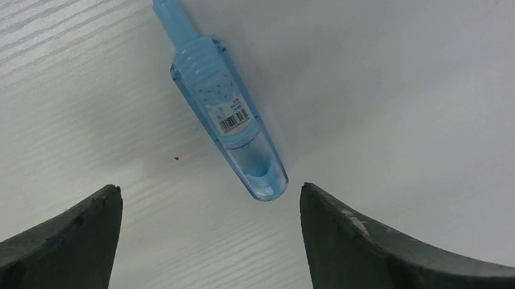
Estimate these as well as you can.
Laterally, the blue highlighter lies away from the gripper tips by 0.7 cm to the right.
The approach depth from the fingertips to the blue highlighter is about 3.3 cm.
